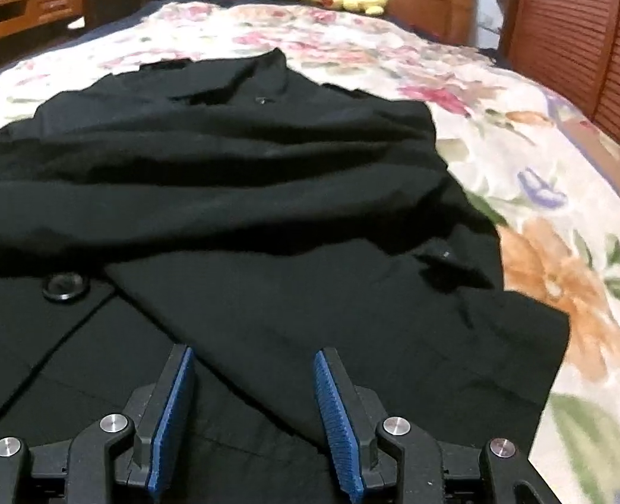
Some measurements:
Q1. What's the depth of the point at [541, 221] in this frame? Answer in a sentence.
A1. That's 0.283 meters.

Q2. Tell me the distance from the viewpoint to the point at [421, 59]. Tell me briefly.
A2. Around 0.884 meters.

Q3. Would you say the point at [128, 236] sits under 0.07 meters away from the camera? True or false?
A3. false

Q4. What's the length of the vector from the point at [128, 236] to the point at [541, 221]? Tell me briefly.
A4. Around 0.322 meters.

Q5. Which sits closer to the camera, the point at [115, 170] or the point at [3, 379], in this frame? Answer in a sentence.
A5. The point at [3, 379] sits closer.

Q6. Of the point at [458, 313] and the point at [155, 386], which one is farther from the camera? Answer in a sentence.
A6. It would be the point at [458, 313].

